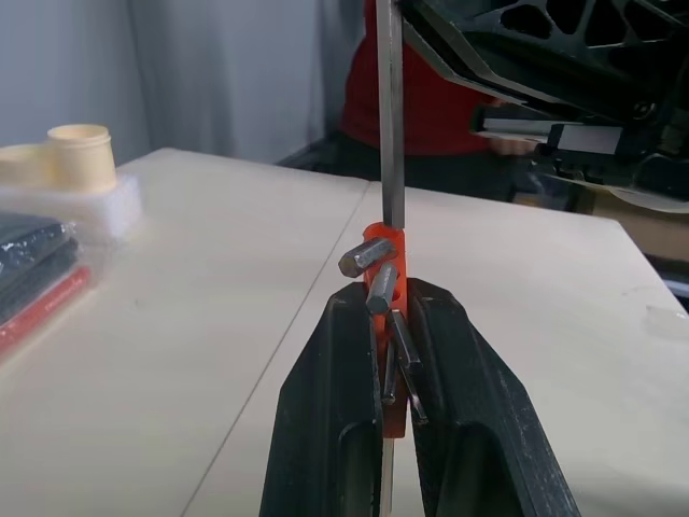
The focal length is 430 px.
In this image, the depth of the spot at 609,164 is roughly 4.0 inches.
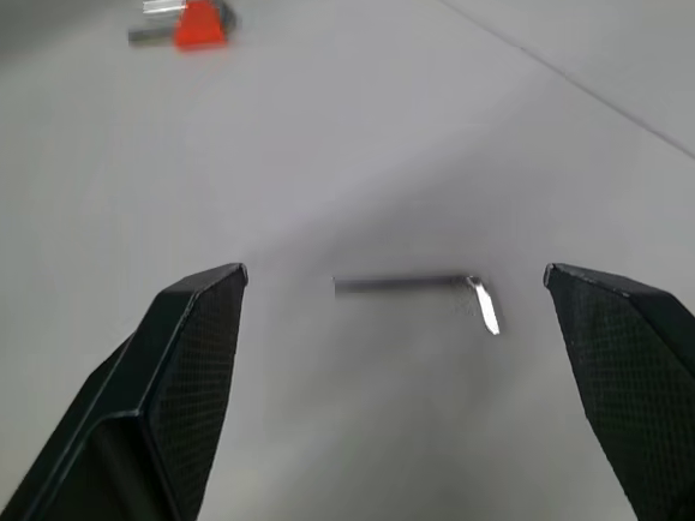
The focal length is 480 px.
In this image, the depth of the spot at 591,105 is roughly 11.3 inches.
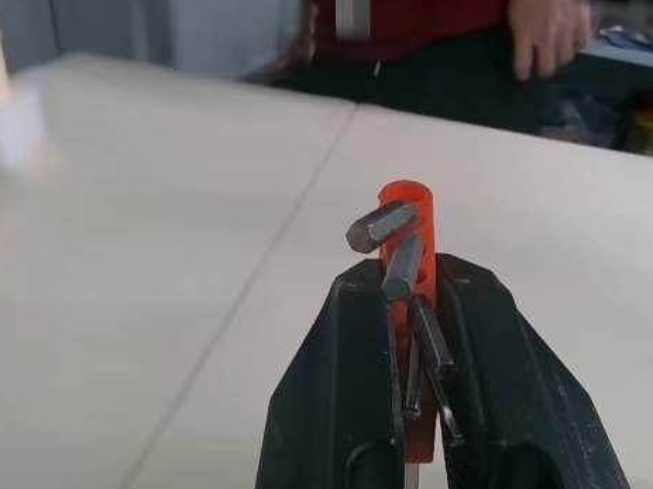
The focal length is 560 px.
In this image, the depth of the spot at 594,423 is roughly 2.5 inches.
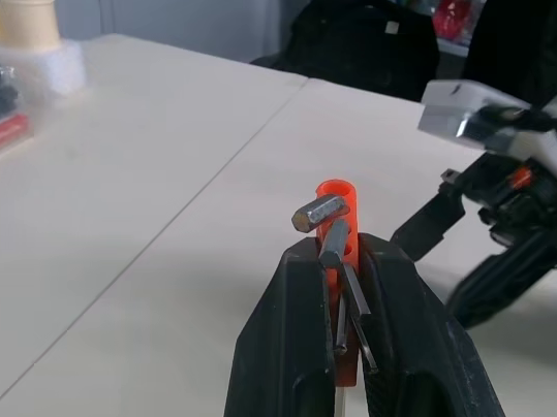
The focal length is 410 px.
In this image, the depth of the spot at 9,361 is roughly 8.8 inches.
